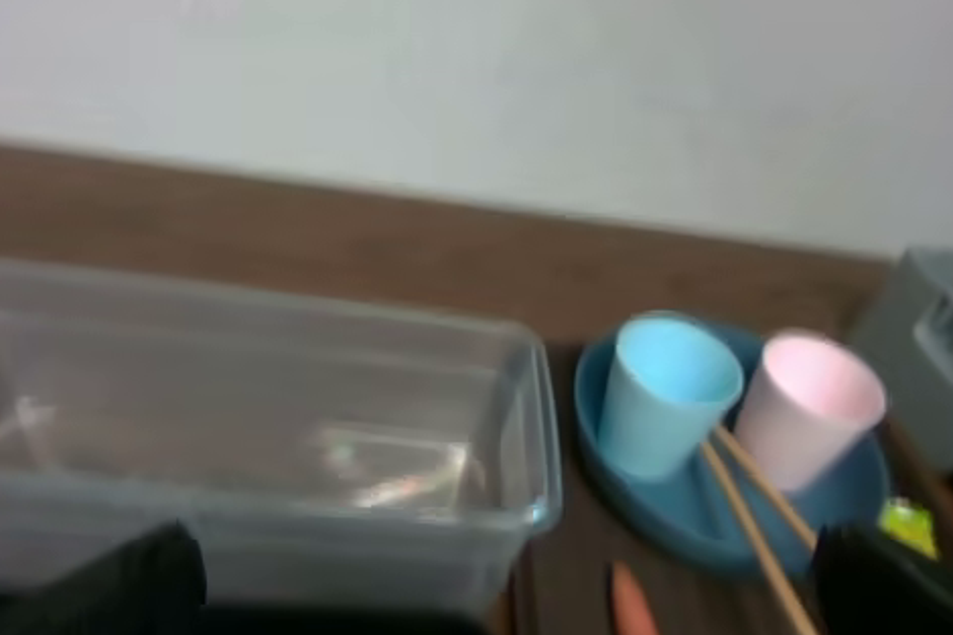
Would it be wrong to say the pink cup is in the left half of the picture?
Yes.
Which vertical line of a 3x3 composition grid lies closer to the pink cup: left or right?
Right.
